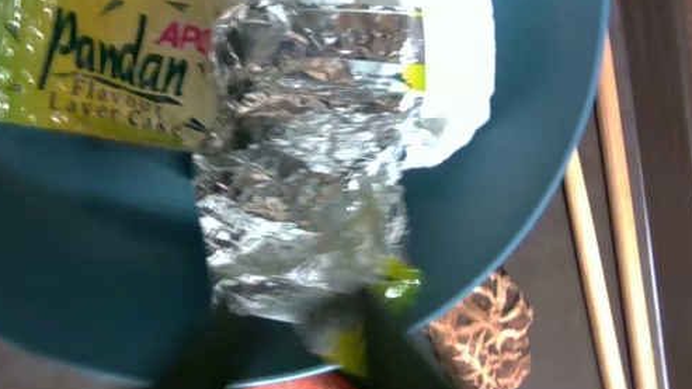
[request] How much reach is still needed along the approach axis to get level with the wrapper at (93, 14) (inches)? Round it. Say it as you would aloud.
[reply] Two inches
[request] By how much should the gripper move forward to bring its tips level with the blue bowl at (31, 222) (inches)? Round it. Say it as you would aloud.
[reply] One inch
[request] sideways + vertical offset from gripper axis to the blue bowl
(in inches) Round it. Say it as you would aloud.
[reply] Left three inches / up zero inches
